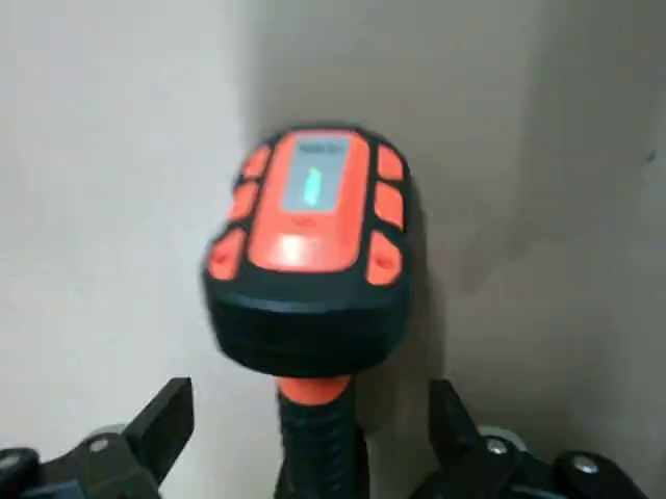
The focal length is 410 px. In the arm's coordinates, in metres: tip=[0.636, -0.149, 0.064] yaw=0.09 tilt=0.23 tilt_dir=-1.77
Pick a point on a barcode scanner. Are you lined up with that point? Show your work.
Barcode scanner: pixel (307, 224)
Spot straight below the gripper: (313, 386)
Error right in the image ≈ 0.001 m
Error up in the image ≈ 0.069 m
Image right, in the arm's axes = (cos(yaw), sin(yaw)) = (cos(0.09), sin(0.09)) = (0.996, 0.090)
Image up, in the arm's axes = (-sin(yaw), cos(yaw)) = (-0.090, 0.996)
Move = error right × image right + error up × image up = 0.001 × (0.996, 0.090) + 0.069 × (-0.090, 0.996) = (-0.005, 0.069) m
New position = tip + move = (0.636, -0.149) + (-0.005, 0.069) = (0.631, -0.080) m
Length of the move = √((-0.005)² + 0.069²) = 0.069 m
Lined up (within 0.02 m)? 0.069 ≥ 0.02, so no
